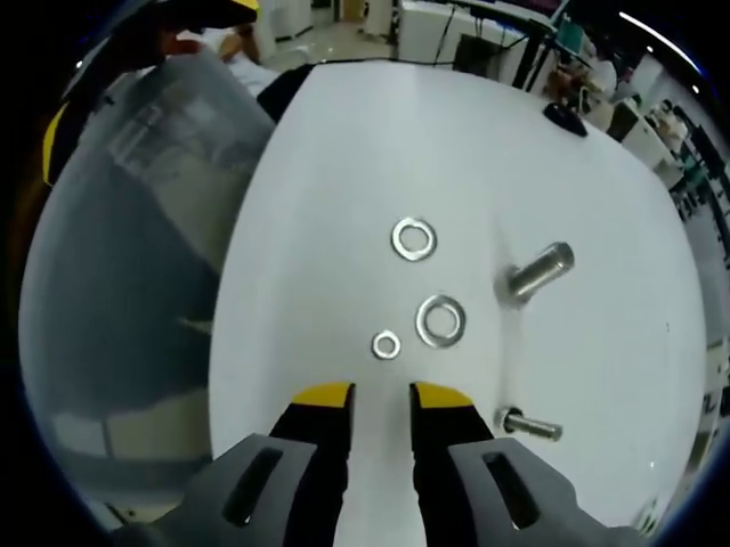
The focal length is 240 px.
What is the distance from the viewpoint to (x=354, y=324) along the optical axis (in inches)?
6.20

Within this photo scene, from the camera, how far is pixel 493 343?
0.152 m

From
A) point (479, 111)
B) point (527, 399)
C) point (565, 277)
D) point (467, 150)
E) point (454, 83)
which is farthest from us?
point (454, 83)

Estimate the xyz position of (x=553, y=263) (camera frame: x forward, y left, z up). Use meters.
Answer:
(0.108, -0.100, 0.008)

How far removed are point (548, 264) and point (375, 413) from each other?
0.138 meters

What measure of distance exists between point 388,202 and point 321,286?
0.087m

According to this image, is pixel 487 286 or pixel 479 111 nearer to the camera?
pixel 487 286

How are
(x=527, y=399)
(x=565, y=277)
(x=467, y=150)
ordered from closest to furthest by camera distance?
(x=527, y=399), (x=565, y=277), (x=467, y=150)

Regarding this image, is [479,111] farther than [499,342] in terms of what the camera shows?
Yes

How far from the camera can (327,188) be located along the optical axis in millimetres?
196

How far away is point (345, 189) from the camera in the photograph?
0.195 meters

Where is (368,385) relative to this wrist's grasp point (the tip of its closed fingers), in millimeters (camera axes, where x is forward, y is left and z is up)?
(18, 7, -7)

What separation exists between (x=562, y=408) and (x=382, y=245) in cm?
20.4

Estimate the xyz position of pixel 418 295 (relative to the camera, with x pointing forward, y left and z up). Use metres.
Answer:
(0.164, -0.031, -0.012)

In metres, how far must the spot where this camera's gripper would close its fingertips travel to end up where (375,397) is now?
0.021

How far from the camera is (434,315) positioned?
15.9 centimetres

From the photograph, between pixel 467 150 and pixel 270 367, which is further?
pixel 467 150

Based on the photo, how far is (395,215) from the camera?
7.32 inches

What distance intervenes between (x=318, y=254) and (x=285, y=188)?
0.254 ft

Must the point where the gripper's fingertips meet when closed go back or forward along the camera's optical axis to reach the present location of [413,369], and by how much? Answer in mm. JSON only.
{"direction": "forward", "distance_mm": 22}

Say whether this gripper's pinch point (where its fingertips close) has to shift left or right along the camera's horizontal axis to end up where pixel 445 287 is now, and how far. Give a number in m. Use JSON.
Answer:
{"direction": "right", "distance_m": 0.047}

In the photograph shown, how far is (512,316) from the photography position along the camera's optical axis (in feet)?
0.520

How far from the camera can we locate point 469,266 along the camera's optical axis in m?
0.172

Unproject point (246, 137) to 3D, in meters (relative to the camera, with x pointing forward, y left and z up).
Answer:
(0.214, 0.144, 0.161)

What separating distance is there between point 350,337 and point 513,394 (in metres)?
0.126

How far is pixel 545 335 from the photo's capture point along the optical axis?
6.01 inches

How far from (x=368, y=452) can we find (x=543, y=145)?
1.296 ft
